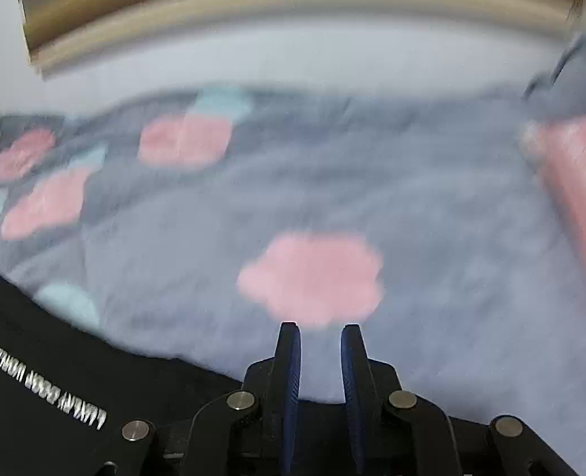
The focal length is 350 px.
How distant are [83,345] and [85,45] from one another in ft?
2.618

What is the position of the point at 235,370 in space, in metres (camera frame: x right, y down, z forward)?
(-0.060, 0.134, 0.335)

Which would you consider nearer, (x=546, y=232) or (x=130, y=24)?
(x=546, y=232)

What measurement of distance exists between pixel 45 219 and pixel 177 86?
0.475m

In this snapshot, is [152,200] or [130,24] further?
[130,24]

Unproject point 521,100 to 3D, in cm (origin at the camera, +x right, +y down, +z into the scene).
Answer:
(49.2, -30.7, 59.8)

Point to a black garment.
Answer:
(5,378)

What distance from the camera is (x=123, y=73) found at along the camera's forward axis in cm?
79.2

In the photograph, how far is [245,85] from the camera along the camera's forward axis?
79.3cm

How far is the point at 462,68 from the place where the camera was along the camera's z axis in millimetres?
661

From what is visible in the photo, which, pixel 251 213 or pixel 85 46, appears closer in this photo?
pixel 251 213

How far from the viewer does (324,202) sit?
0.505 metres

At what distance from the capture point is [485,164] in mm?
521

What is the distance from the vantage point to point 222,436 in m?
0.064

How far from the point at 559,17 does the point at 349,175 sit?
642mm

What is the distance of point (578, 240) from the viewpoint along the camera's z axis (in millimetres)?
341

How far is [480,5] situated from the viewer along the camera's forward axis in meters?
0.535

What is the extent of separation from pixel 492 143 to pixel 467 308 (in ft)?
1.228
